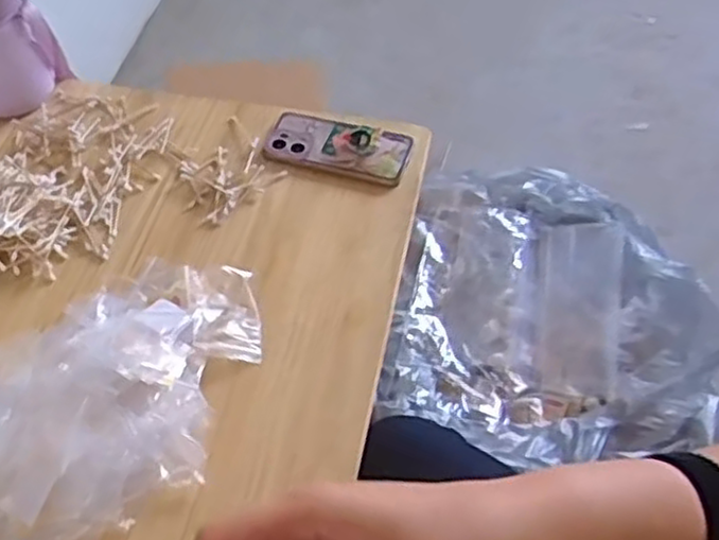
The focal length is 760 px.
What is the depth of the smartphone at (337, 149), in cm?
85.2
